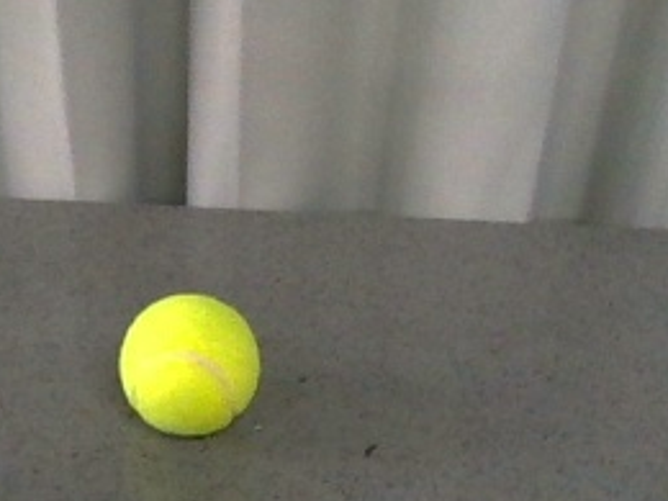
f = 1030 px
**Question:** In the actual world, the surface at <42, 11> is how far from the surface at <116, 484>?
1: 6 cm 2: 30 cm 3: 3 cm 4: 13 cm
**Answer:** 2

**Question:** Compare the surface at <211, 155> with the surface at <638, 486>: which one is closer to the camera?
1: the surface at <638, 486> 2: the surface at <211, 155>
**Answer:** 1

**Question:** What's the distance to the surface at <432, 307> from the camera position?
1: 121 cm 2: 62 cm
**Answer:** 2

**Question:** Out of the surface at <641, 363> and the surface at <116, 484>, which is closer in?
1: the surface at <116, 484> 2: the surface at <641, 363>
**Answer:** 1

